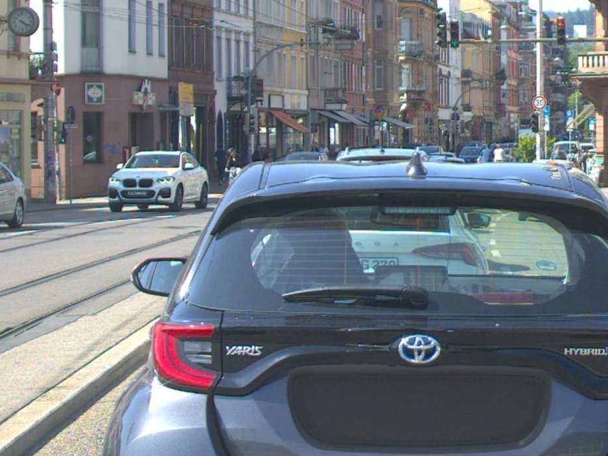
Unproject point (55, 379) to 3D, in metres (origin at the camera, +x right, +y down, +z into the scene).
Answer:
(-1.54, 0.93, 14.11)

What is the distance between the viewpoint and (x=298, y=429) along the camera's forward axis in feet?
19.4

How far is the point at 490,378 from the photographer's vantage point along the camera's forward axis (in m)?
5.95

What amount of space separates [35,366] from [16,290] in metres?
9.21

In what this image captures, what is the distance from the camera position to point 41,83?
243ft

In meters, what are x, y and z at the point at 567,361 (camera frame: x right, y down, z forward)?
(0.70, 0.35, 5.94)

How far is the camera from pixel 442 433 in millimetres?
5933

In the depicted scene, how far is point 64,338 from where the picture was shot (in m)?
17.5

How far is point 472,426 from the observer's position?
19.5ft

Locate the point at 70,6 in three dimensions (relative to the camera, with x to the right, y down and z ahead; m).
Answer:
(-8.13, -7.65, 78.67)

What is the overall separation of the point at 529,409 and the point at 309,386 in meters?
0.59

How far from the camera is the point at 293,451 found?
5944 millimetres

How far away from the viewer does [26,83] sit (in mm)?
72475

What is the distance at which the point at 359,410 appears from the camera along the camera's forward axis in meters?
5.96
